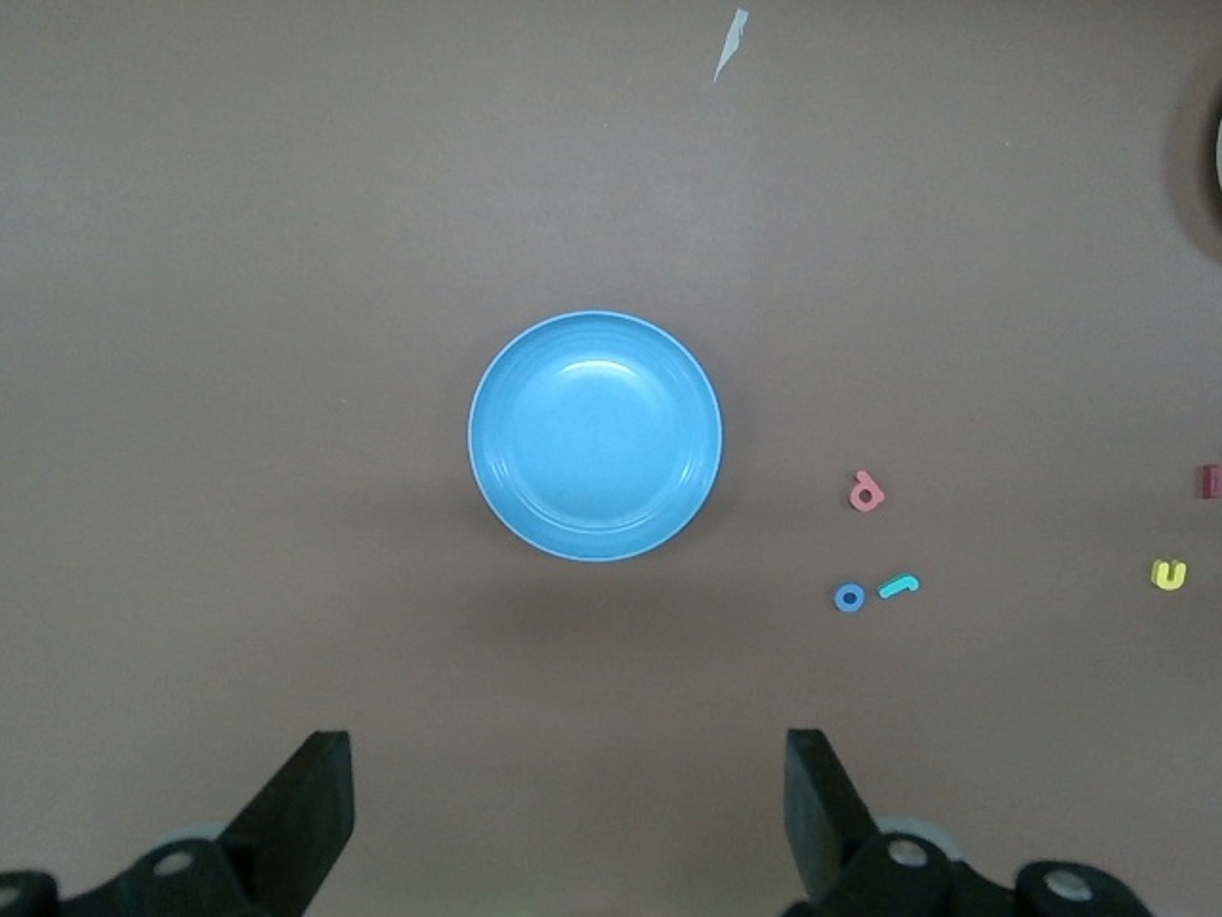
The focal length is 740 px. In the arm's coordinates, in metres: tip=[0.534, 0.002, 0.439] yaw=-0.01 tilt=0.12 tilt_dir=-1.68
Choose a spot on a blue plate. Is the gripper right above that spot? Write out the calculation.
Blue plate: pixel (596, 419)
Spot straight below the gripper: (610, 429)
Offset right in the image ~ -0.010 m
Offset up in the image ~ 0.009 m
Image right, in the arm's axes = (cos(yaw), sin(yaw)) = (cos(-0.01), sin(-0.01)) = (1.000, -0.010)
Image up, in the arm's axes = (-sin(yaw), cos(yaw)) = (0.010, 1.000)
Move = offset right * image right + offset up * image up = -0.010 * (1.000, -0.010) + 0.009 * (0.010, 1.000) = (-0.010, 0.009) m
Goal = tip + move = (0.534, 0.002) + (-0.010, 0.009) = (0.524, 0.011) m
Length of the move = sqrt((-0.010)**2 + 0.009**2) = 0.013 m
Lined up (within 0.02 m)? 0.013 < 0.02, so yes
